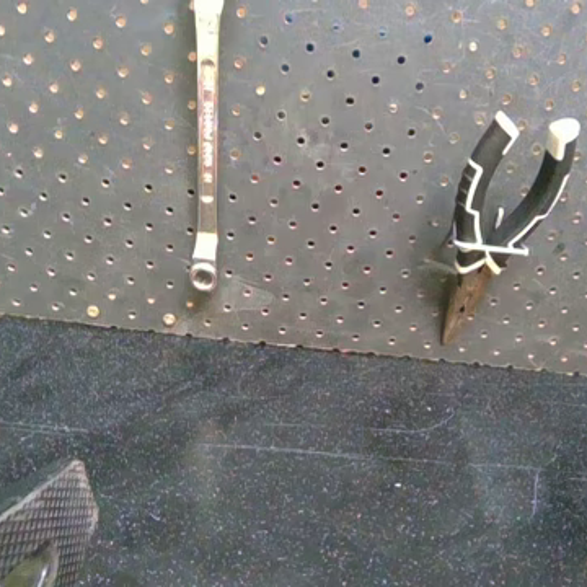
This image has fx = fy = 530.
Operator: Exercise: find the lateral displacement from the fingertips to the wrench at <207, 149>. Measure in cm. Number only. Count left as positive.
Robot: +8.9
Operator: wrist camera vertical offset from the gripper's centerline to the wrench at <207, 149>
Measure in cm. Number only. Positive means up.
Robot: +1.2
